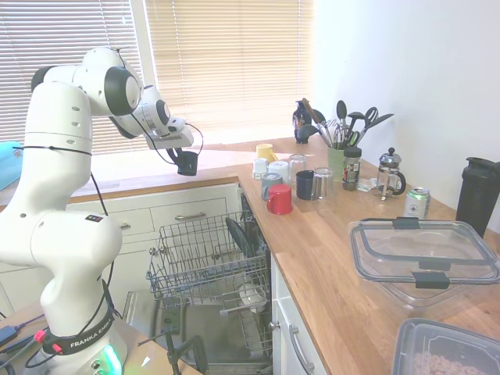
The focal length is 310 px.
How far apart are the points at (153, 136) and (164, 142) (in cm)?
4.8
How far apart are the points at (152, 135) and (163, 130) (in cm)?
8.5
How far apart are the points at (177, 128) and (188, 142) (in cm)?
7.2
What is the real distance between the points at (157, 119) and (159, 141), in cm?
20.0
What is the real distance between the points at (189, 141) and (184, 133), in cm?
3.6
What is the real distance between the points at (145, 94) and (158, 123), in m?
0.114
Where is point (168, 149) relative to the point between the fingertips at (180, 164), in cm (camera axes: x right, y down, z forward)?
-3.9, -5.7, -5.6
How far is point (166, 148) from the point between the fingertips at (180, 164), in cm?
9.7
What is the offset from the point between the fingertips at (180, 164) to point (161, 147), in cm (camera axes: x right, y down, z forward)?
-6.5, -6.5, -6.5
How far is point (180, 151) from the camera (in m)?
1.262
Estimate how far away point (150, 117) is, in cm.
103.2
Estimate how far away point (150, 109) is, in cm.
103.0
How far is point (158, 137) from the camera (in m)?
1.221
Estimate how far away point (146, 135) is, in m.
1.225
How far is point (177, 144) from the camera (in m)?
1.217
